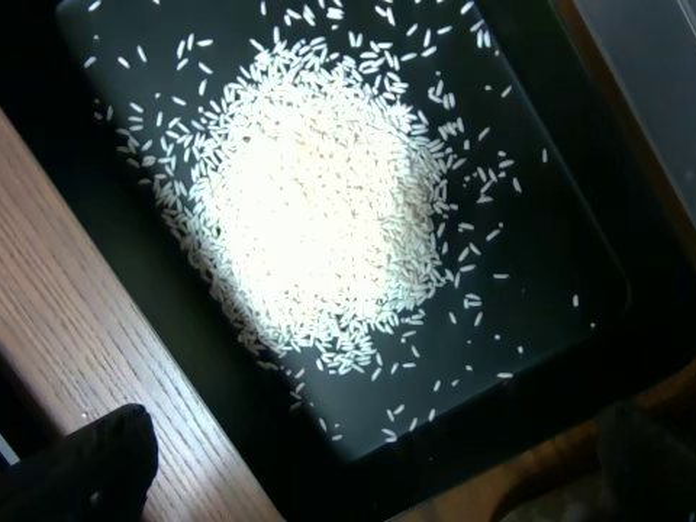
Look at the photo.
Input: What depth does the camera see the spot at pixel (x=690, y=419) at, in cm?
Output: 21
Input: camera to the spot at pixel (x=566, y=25) distance pls
Give it in cm.
Output: 19
Input: What distance is the spot at pixel (x=677, y=411) from the camera at, in cm?
Output: 21
